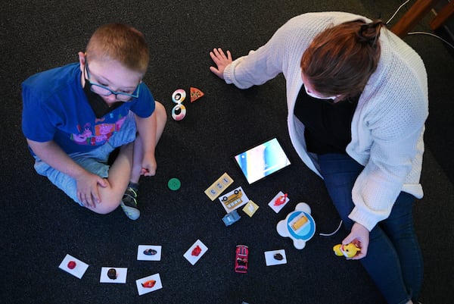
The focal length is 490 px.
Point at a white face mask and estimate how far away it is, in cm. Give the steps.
Position in the image: (318, 96)
Endpoints: (306, 92), (334, 99)
Size in the image = √((334 − 306)² + (99 − 92)²) = 29 px
Actual size ≈ 11.0 cm
Distance = focal length × actual size ÷ size in the image = 490 × 11.0 ÷ 29 = 185.9 cm
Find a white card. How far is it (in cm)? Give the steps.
Position in the image: (76, 267)
Endpoints: (61, 261), (85, 271)
Size in the image = √((85 − 61)² + (271 − 261)²) = 26 px
Actual size ≈ 12.0 cm
Distance = focal length × actual size ÷ size in the image = 490 × 12.0 ÷ 26 = 226.2 cm
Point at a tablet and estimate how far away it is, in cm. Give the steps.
Position in the image: (262, 160)
Endpoints: (240, 168), (284, 152)
Size in the image = √((284 − 240)² + (168 − 152)²) = 47 px
Actual size ≈ 25.1 cm
Distance = focal length × actual size ÷ size in the image = 490 × 25.1 ÷ 47 = 261.7 cm
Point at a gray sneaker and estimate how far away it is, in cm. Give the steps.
Position in the image: (130, 202)
Endpoints: (129, 183), (132, 219)
Size in the image = √((132 − 129)² + (219 − 183)²) = 36 px
Actual size ≈ 17.2 cm
Distance = focal length × actual size ÷ size in the image = 490 × 17.2 ÷ 36 = 234.1 cm
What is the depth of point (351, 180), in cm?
233.6
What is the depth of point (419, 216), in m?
2.662
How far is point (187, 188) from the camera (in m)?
2.517
